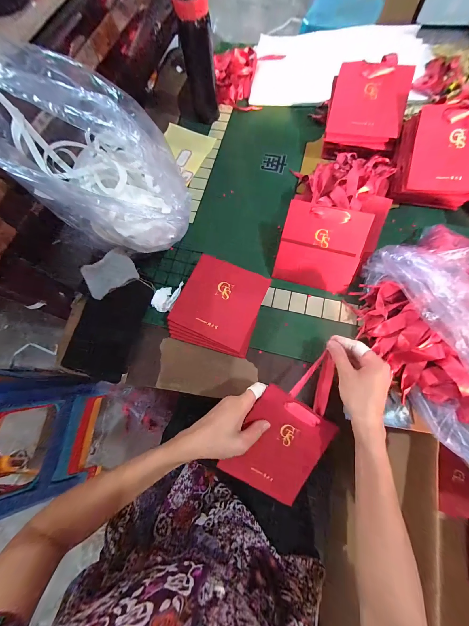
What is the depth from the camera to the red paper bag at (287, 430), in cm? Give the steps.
Edges: (328, 353), (246, 484)
Physical size parallel to the image plane ≈ 23.3 cm
Apparent size = √((328 - 246)² + (484 - 353)²) = 155 px
Focal length ≈ 230 px
Depth = focal length · physical size / apparent size = 230 · 23.3 / 155 = 34.6 cm
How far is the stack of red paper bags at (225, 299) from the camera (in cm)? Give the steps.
Edges: (231, 263), (203, 347)
Physical size parallel to the image plane ≈ 15.9 cm
Apparent size = √((231 - 203)² + (347 - 263)²) = 89 px
Depth = focal length · physical size / apparent size = 230 · 15.9 / 89 = 41.1 cm
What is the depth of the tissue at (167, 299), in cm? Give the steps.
Edges: (181, 281), (163, 313)
Physical size parallel to the image plane ≈ 6.9 cm
Apparent size = √((181 - 163)² + (313 - 281)²) = 37 px
Depth = focal length · physical size / apparent size = 230 · 6.9 / 37 = 42.9 cm
